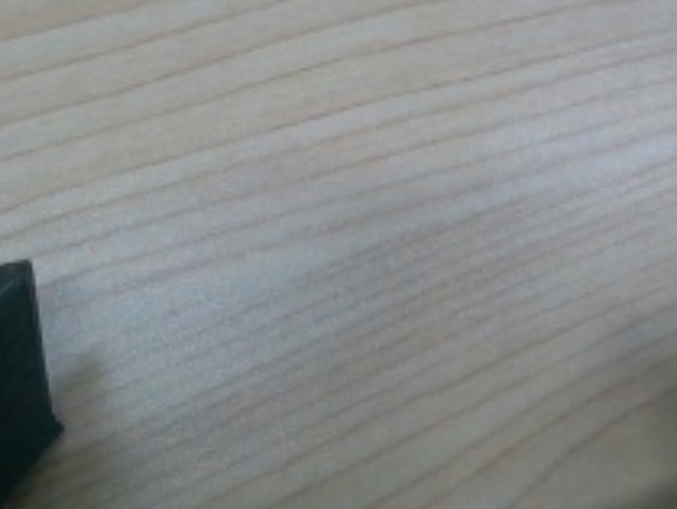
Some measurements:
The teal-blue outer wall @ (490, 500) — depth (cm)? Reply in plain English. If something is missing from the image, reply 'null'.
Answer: null
Locate a pale wooden table with one point. If something is missing from the image, reply 'null'.
Answer: (312, 128)
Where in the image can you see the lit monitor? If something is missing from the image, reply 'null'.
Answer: null
